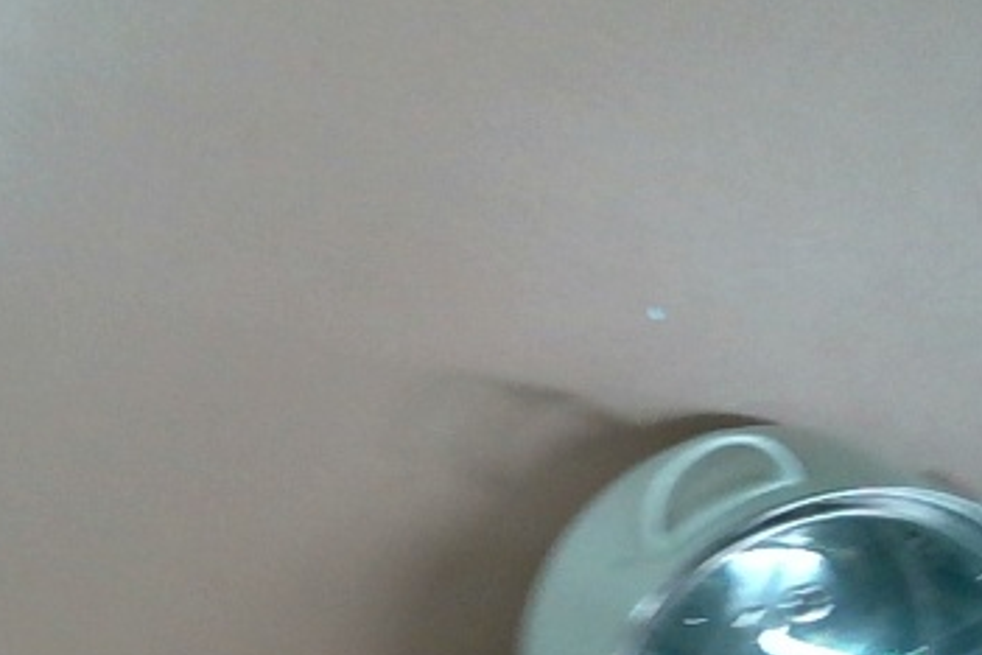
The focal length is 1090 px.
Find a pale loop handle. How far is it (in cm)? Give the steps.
Position in the image: (670, 524)
Endpoints: (641, 517), (782, 443)
Size in pixels = sqrt((782 - 641)^2 + (517 - 443)^2) = 159 px
Physical size: about 7.3 cm
Distance from the camera = focal length * physical size / size in pixels = 1090 * 7.3 / 159 = 50.0 cm
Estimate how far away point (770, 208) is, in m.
0.566
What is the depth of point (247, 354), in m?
0.548
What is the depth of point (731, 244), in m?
0.567
